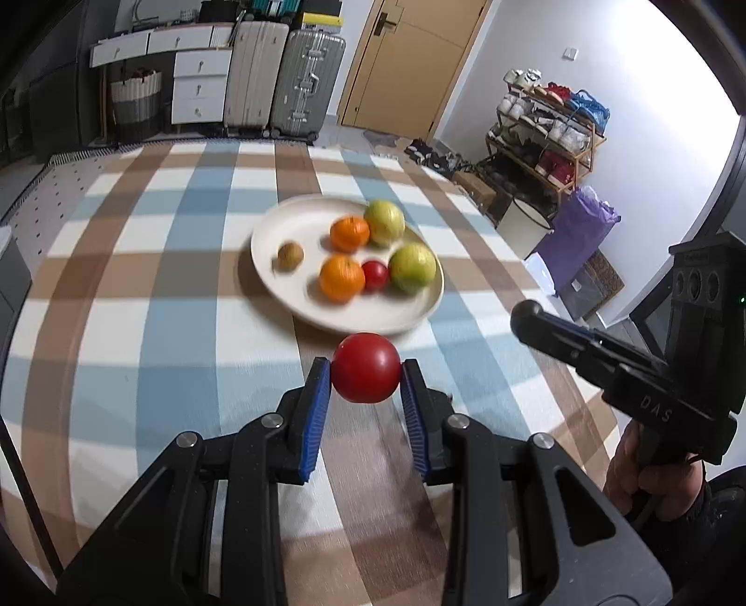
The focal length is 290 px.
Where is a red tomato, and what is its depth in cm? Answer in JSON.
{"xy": [366, 365], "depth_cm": 11.4}
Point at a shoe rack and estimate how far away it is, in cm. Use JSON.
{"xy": [583, 161], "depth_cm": 108.4}
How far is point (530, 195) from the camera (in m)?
1.405
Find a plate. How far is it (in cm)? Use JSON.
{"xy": [304, 219], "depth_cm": 31.7}
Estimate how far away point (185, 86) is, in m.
1.077
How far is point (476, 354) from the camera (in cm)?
27.4
